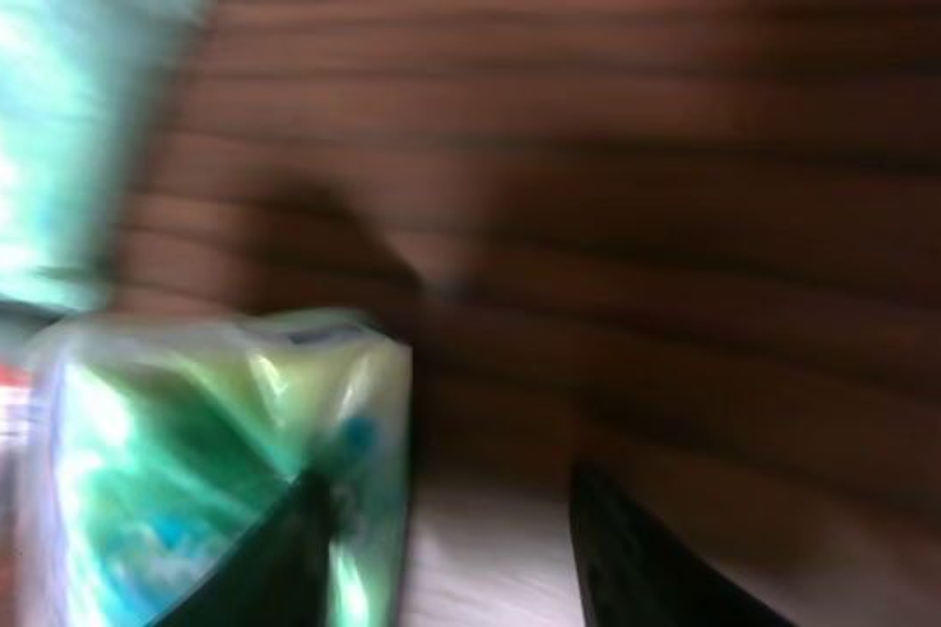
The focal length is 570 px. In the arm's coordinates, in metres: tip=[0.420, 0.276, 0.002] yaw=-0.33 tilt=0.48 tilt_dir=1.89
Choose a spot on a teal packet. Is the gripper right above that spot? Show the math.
Teal packet: at (25, 80)
Spot straight below the gripper: (453, 494)
Gap right in the image ≈ -0.064 m
Gap up in the image ≈ 0.071 m
Image right, in the arm's axes = (cos(yaw), sin(yaw)) = (cos(-0.33), sin(-0.33)) = (0.946, -0.324)
Image up, in the arm's axes = (-sin(yaw), cos(yaw)) = (0.324, 0.946)
Move = gap right · image right + gap up · image up = -0.064 · (0.946, -0.324) + 0.071 · (0.324, 0.946) = (-0.038, 0.088) m
New position = tip + move = (0.420, 0.276) + (-0.038, 0.088) = (0.382, 0.364) m
Distance to move = √((-0.038)² + 0.088²) = 0.096 m
Lined up (within 0.02 m)? 0.096 ≥ 0.02, so no
